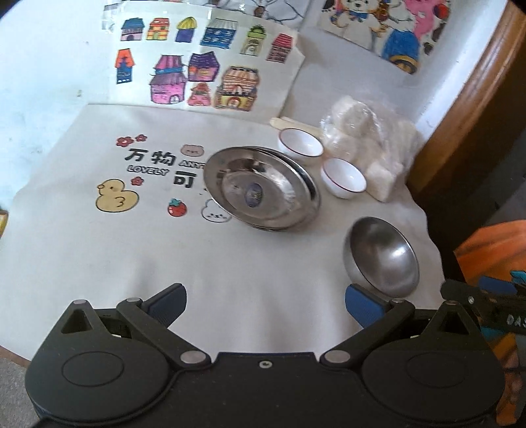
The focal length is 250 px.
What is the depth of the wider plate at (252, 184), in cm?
35.5
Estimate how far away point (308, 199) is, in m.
0.364
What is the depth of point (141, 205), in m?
0.305
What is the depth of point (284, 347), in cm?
24.8
